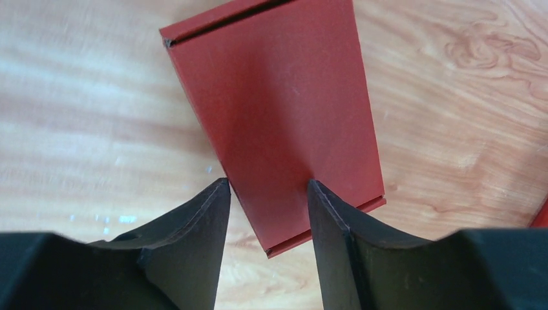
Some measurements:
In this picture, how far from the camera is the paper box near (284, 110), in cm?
12.9cm.
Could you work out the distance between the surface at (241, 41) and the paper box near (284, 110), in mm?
36mm.
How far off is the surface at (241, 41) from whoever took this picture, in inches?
4.5in.
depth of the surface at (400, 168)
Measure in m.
0.197m.
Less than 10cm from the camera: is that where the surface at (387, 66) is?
No.
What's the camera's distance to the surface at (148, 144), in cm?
14.3cm.
